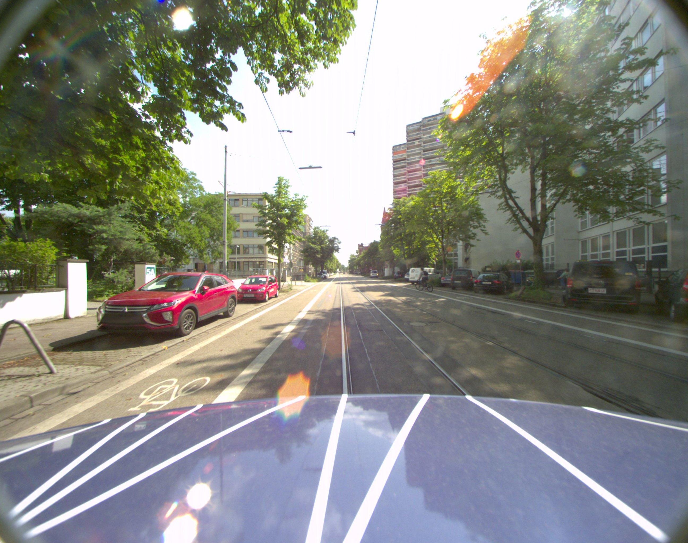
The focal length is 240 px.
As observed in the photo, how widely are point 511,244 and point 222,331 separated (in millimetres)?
35146

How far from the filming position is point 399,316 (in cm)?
871

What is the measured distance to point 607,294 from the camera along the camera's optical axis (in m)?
8.47

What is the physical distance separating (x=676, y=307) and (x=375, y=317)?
26.2ft

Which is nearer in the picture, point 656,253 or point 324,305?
point 324,305

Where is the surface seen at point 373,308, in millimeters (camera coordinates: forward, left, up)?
(10801, -1267, -1545)

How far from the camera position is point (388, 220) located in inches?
1581

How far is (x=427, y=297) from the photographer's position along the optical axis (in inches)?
581

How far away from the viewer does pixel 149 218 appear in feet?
67.7

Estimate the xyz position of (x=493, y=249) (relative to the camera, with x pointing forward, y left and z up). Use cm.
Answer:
(3206, -1958, 333)

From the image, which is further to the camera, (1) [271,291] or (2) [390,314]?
(1) [271,291]

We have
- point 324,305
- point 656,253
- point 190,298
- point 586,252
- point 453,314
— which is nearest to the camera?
point 190,298

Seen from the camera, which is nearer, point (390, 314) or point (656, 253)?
point (390, 314)

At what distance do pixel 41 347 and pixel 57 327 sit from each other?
103 inches

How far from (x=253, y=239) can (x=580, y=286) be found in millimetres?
60201

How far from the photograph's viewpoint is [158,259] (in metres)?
15.4

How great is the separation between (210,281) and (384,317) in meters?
6.09

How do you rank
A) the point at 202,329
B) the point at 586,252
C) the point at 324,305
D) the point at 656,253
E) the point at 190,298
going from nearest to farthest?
the point at 190,298
the point at 202,329
the point at 324,305
the point at 656,253
the point at 586,252

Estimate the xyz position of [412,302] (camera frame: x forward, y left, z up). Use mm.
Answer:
(12325, -3425, -1468)

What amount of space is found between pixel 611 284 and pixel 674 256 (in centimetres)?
968

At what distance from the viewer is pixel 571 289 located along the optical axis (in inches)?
364

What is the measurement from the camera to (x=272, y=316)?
958 centimetres

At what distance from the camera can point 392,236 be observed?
40903mm
